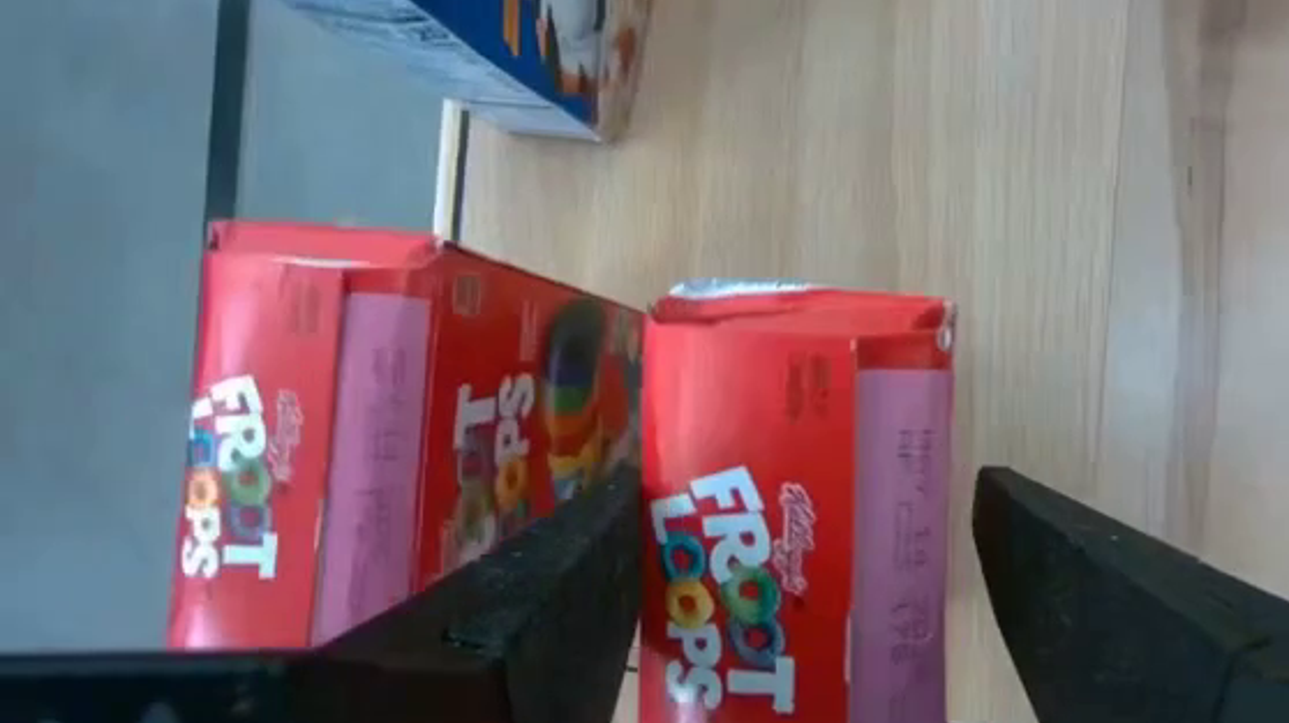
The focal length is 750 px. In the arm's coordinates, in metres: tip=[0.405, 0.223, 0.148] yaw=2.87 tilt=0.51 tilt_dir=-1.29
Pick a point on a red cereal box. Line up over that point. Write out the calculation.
Red cereal box: at (798, 382)
Going straight down, the gripper lands at: (815, 498)
Offset right in the image: about 0.002 m
Offset up in the image: about 0.015 m
Image right, in the arm's axes = (cos(yaw), sin(yaw)) = (cos(2.87), sin(2.87)) = (-0.963, 0.268)
Image up, in the arm's axes = (-sin(yaw), cos(yaw)) = (-0.268, -0.963)
Move = offset right * image right + offset up * image up = 0.002 * (-0.963, 0.268) + 0.015 * (-0.268, -0.963) = (-0.006, -0.014) m
Goal = tip + move = (0.405, 0.223) + (-0.006, -0.014) = (0.399, 0.209) m
Length of the move = sqrt((-0.006)^2 + (-0.014)^2) = 0.015 m
Lined up already (within 0.02 m)? 0.015 < 0.02, so yes
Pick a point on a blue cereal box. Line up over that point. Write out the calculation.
Blue cereal box: at (511, 21)
Going straight down, the gripper lands at: (815, 498)
Offset right in the image: about -0.074 m
Offset up in the image: about 0.101 m
Image right, in the arm's axes = (cos(yaw), sin(yaw)) = (cos(2.87), sin(2.87)) = (-0.963, 0.268)
Image up, in the arm's axes = (-sin(yaw), cos(yaw)) = (-0.268, -0.963)
Move = offset right * image right + offset up * image up = -0.074 * (-0.963, 0.268) + 0.101 * (-0.268, -0.963) = (0.044, -0.117) m
Goal = tip + move = (0.405, 0.223) + (0.044, -0.117) = (0.449, 0.106) m
Length of the move = sqrt(0.044^2 + (-0.117)^2) = 0.125 m
Lined up already (within 0.02 m)? 0.125 >= 0.02, so no
